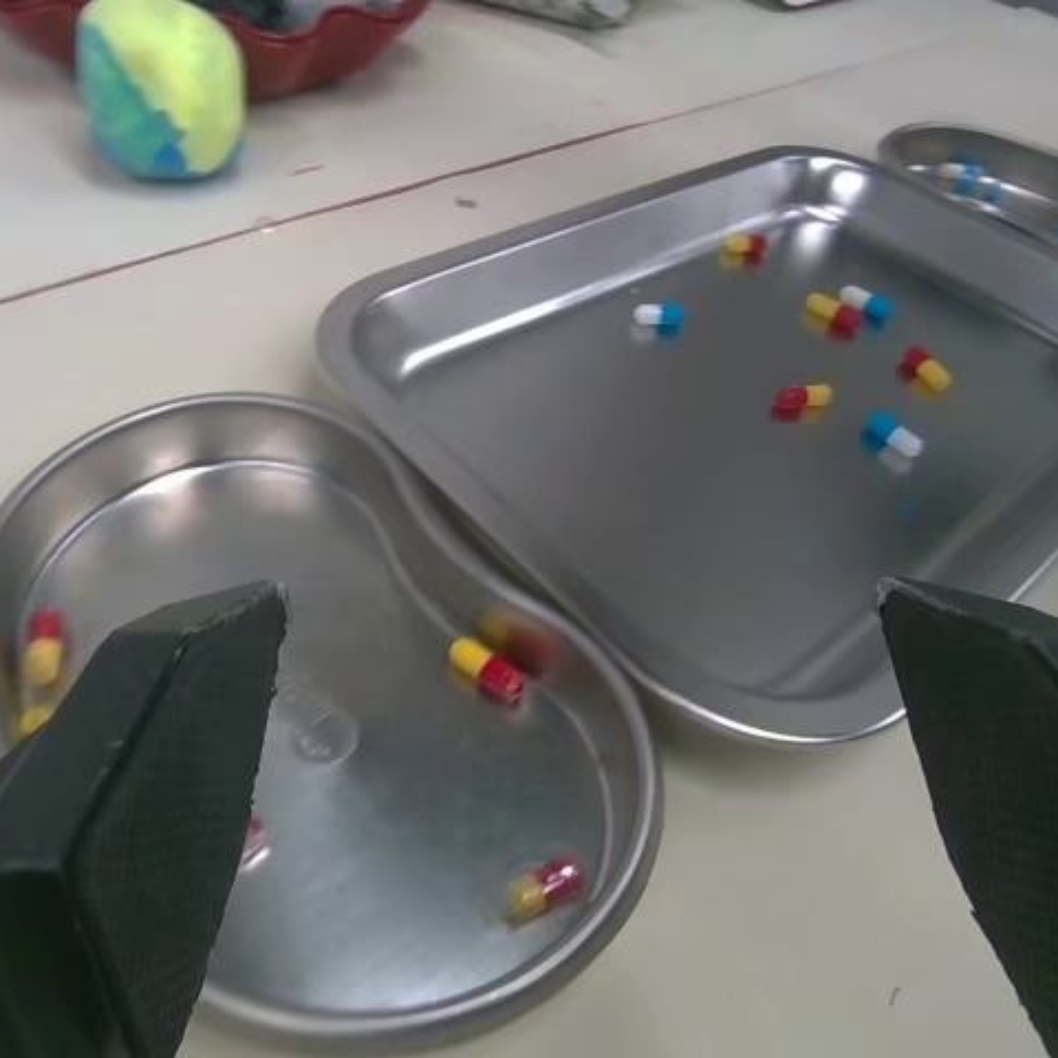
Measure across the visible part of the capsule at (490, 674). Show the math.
Real size ~ 2.1 cm
Edge pixels: (451, 646), (521, 696)
Size in the image = sqrt((521 - 451)**2 + (696 - 646)**2) = 86 px
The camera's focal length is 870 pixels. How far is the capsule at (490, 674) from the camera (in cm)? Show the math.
Distance = focal length * real size / size in the image = 870 * 2.1 / 86 = 21.2 cm
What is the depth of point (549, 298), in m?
0.330
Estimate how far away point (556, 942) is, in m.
0.154
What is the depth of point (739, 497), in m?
0.273
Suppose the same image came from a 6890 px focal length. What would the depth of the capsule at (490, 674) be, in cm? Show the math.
Distance = focal length * real size / size in the image = 6890 * 2.1 / 86 = 168.2 cm
